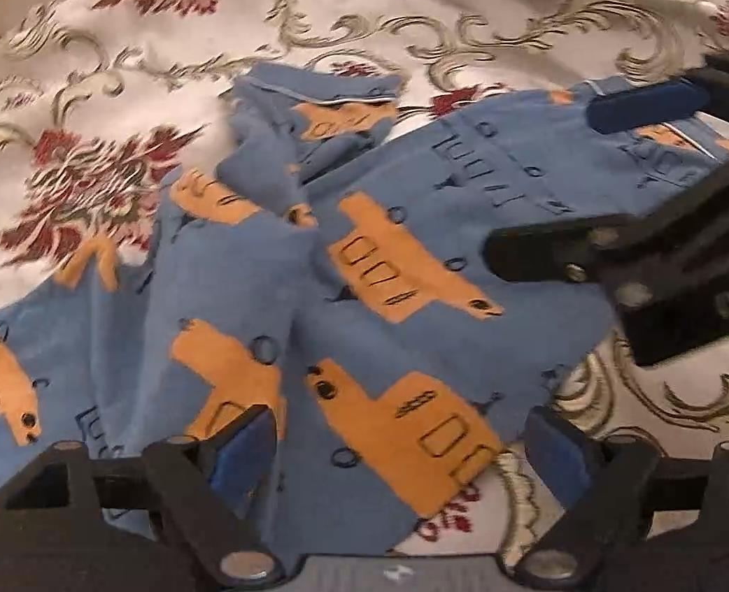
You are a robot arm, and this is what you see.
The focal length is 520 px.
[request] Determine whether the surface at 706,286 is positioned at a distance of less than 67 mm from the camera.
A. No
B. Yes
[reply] A
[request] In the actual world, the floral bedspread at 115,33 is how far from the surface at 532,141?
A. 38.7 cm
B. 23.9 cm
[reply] A
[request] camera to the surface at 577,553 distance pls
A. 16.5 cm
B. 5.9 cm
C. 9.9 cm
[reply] B
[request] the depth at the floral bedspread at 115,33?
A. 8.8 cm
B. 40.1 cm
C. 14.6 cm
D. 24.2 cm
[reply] B
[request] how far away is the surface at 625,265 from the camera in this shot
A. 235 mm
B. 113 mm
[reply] B
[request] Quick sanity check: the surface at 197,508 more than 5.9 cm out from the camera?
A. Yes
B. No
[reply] A
